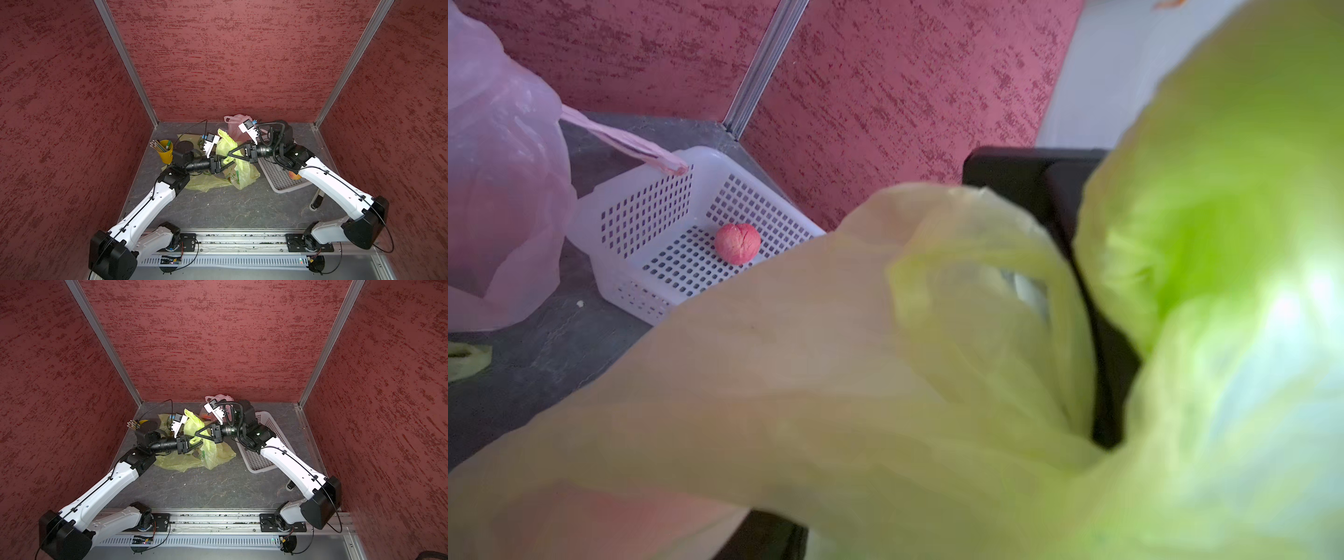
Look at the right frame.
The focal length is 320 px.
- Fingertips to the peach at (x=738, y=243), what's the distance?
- about 44.3cm
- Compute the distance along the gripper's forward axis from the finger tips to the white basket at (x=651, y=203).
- about 32.1cm
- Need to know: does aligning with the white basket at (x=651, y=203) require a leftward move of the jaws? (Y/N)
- Y
